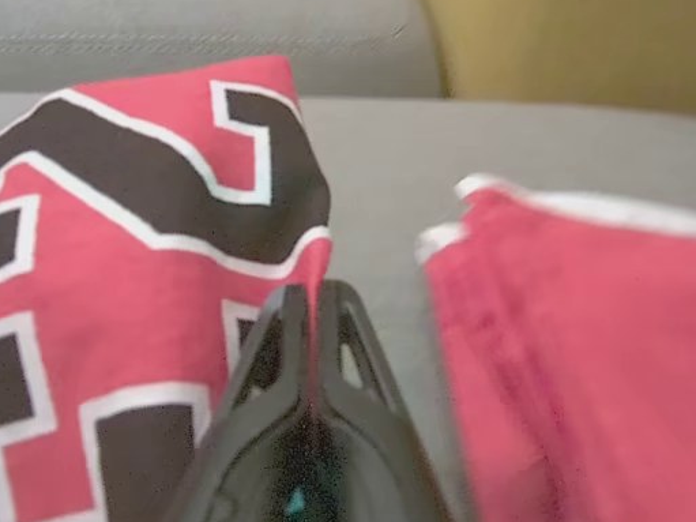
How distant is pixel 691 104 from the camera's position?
0.452 m

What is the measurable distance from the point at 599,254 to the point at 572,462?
80mm

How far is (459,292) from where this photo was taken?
19.0 centimetres

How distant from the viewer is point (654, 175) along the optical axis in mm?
313

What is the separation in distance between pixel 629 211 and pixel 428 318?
7.9cm

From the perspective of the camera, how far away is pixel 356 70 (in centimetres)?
47.1

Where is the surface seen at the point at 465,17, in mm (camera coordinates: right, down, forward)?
(85, -179, 495)

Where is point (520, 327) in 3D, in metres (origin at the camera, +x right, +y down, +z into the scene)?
(0.043, 0.017, 0.171)

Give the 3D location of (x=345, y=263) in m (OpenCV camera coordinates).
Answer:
(-0.001, 0.001, 0.227)

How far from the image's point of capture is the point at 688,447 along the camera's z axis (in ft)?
0.465

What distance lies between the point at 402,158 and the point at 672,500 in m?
0.187

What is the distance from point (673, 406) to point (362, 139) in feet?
0.606

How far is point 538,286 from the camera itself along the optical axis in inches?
7.03

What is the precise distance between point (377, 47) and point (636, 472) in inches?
15.62

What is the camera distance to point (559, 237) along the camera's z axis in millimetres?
208

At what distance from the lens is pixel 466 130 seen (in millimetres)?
325

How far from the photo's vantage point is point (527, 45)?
44.6cm

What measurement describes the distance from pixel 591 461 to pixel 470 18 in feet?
1.355
